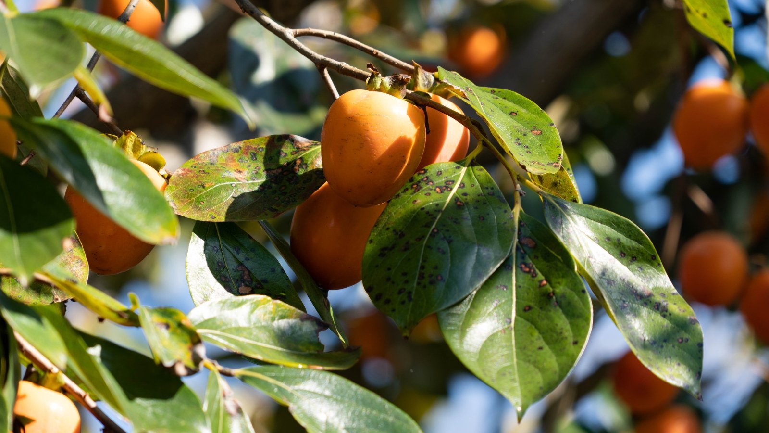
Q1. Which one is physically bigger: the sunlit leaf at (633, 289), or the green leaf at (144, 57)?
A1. sunlit leaf

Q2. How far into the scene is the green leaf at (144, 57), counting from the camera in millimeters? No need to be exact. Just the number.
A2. 538

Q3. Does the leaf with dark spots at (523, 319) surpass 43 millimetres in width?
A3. Yes.

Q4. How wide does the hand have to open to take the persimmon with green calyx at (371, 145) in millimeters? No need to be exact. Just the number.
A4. 61

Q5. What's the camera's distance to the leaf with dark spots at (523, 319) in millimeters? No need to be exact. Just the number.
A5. 651

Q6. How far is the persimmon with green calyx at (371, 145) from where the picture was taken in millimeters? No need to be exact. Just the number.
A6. 690

